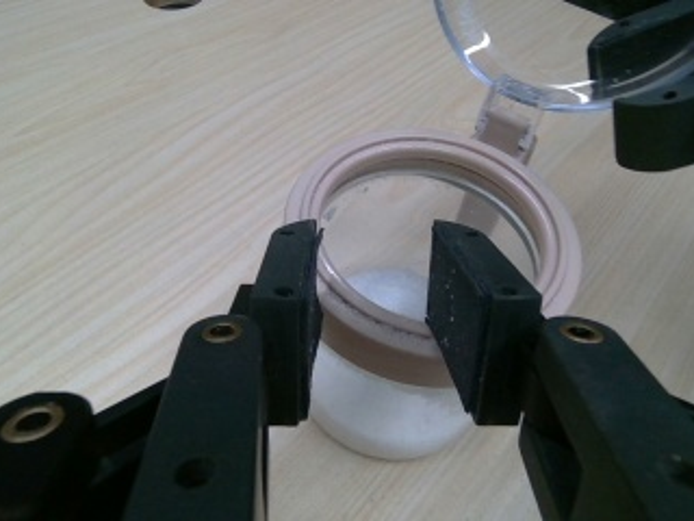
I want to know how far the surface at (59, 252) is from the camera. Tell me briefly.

The distance from the camera to the surface at (59, 252) is 22.7 centimeters.

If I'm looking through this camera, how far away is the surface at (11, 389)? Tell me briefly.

Relative to the camera, the surface at (11, 389) sits at a depth of 18.6 centimeters.

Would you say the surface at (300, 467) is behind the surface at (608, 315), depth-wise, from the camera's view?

no

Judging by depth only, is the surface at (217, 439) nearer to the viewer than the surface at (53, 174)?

yes

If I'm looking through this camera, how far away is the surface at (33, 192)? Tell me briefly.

Measured from the camera, the surface at (33, 192) is 24.9 centimeters away.

